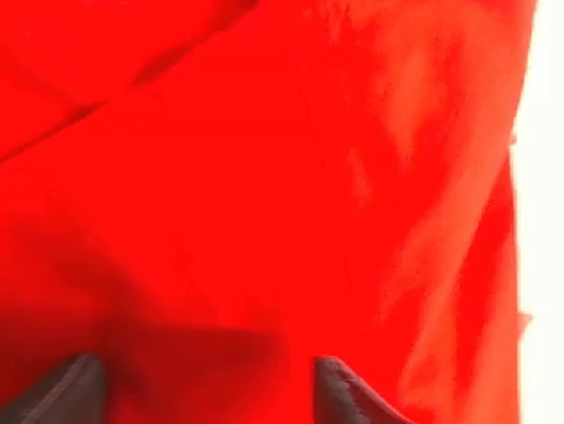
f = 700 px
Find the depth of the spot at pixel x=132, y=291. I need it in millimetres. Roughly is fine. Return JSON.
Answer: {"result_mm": 137}
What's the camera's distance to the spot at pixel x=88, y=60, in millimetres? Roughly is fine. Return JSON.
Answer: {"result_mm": 130}
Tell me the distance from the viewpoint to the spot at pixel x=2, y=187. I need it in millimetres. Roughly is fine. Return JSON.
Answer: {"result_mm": 122}
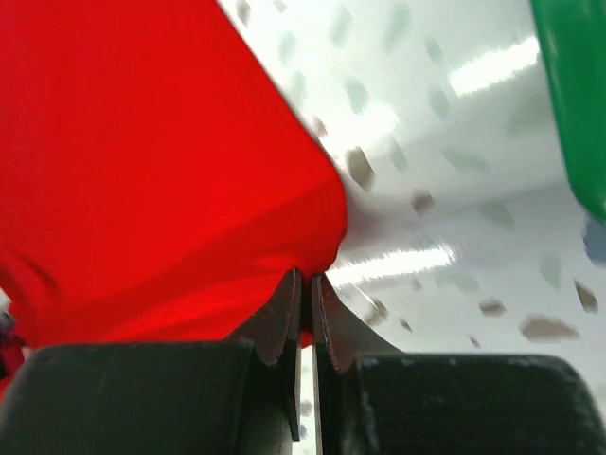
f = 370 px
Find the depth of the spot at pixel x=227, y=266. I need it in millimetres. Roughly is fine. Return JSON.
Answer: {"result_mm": 225}
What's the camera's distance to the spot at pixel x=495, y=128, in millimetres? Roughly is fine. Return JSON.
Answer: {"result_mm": 145}
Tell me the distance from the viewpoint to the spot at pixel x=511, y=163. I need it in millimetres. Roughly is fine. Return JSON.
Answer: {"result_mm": 146}
